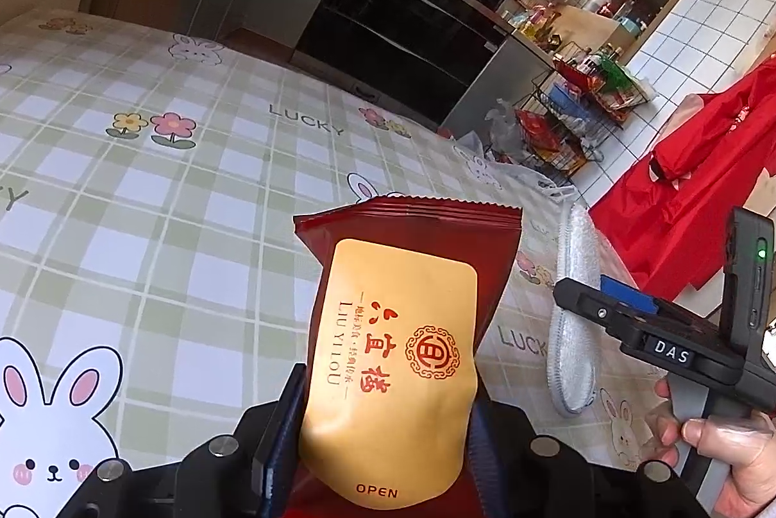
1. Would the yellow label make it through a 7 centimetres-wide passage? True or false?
true
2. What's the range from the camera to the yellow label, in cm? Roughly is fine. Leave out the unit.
10
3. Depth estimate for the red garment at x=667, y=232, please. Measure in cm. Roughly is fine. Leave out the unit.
83
